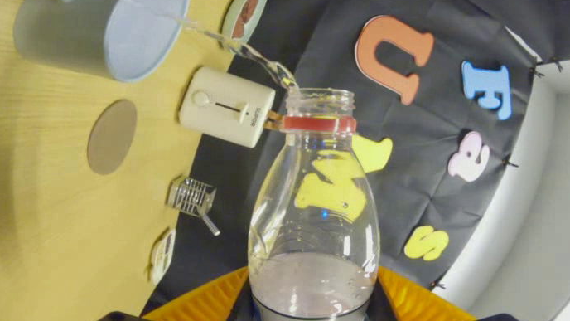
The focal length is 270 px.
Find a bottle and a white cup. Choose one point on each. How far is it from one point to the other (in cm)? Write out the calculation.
Bottle: pixel (312, 235), depth ≈ 10.1 cm
White cup: pixel (124, 30), depth ≈ 9.2 cm
Difference in the image plane ≈ 13.9 cm
Depth difference = 10.1 - 9.2 = 0.9 cm
Total distance = sqrt(difference in the image plane^2 + depth difference^2) = sqrt(13.9^2 + 0.9^2) = 13.9 cm
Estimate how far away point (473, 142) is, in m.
1.074
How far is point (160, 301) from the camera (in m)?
0.932
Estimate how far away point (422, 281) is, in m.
1.282
